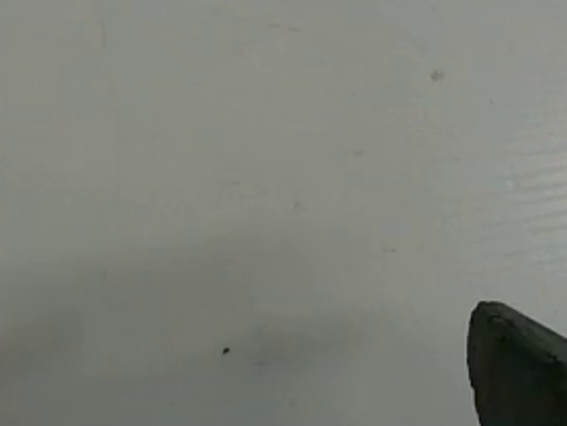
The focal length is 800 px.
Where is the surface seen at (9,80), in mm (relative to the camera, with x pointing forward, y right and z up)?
(256, -89, 43)

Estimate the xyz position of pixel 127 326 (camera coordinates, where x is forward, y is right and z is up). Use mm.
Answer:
(243, -48, -35)

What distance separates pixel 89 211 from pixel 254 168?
5.4 cm

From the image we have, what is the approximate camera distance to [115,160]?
0.247 m

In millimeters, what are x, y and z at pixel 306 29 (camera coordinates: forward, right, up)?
(239, 6, 54)

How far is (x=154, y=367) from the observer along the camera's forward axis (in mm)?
241

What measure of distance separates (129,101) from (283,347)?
0.089 meters

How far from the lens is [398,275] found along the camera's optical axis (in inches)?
9.02

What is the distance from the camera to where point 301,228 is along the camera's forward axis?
0.235m

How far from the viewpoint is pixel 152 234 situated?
24.3 centimetres

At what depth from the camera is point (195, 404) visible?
0.780 ft

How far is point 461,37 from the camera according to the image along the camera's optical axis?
0.230m

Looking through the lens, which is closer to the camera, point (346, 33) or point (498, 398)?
point (498, 398)

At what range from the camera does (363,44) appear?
235 mm

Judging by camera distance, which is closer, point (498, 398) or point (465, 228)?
point (498, 398)

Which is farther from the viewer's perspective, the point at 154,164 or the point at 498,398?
the point at 154,164

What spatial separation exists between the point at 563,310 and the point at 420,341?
0.040m

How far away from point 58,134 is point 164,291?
61 millimetres

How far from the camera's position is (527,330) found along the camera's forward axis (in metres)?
0.124

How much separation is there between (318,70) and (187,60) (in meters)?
0.041
